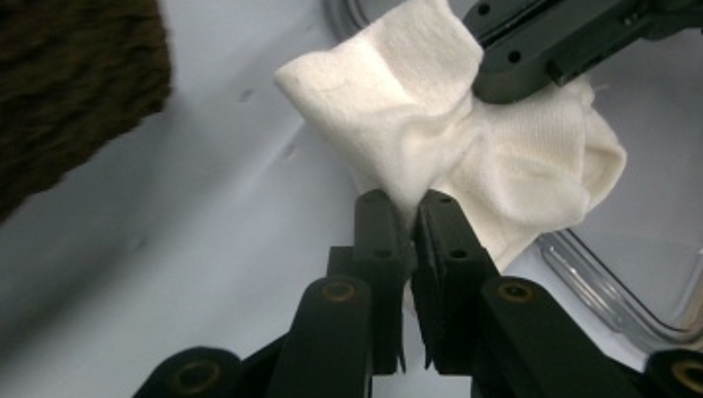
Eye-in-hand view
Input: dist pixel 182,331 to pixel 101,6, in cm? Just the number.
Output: 7.8
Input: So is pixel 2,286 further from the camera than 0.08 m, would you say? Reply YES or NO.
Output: YES
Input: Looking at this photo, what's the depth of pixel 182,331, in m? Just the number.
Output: 0.114
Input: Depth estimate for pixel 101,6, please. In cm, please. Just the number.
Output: 8.1
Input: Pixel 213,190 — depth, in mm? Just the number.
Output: 125
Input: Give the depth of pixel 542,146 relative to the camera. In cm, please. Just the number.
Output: 10.5
